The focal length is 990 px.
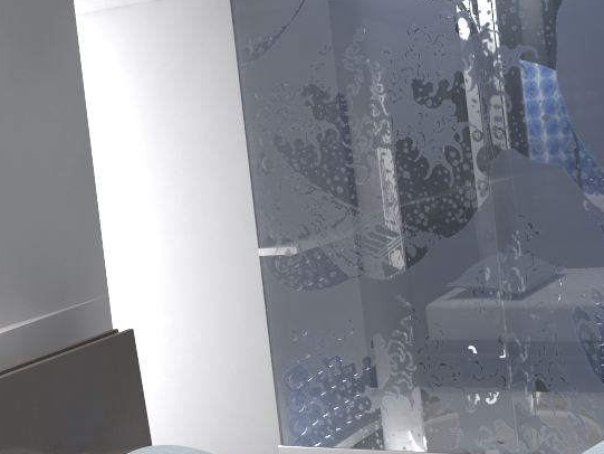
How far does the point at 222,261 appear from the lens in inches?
168

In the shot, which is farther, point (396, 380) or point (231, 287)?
point (231, 287)

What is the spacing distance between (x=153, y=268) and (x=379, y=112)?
1.31 metres

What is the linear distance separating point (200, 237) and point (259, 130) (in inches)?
22.3

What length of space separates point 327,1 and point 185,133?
88 centimetres

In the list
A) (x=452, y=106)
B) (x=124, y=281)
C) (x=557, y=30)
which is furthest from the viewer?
(x=124, y=281)

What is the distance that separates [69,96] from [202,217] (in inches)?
46.6

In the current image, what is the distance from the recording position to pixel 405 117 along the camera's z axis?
3749mm

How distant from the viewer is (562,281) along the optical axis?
139 inches

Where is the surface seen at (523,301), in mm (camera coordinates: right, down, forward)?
(807, 271, 3606)

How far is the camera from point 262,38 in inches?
157

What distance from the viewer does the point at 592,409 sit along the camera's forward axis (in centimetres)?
354

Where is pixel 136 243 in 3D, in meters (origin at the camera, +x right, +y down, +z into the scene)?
(-0.73, 0.07, 4.47)

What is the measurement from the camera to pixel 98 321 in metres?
3.28

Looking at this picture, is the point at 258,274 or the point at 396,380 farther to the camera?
the point at 258,274

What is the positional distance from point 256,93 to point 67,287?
1.27m

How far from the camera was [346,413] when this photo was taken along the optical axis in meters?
4.05

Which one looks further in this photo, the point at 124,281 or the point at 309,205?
the point at 124,281

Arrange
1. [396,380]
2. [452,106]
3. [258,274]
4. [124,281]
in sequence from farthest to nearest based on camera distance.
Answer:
[124,281] → [258,274] → [396,380] → [452,106]

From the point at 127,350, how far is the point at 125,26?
1806 mm

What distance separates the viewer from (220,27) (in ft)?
13.5

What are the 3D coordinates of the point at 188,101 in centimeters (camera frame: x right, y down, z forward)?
(-49, -54, 424)

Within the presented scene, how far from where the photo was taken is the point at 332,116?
3.90 metres
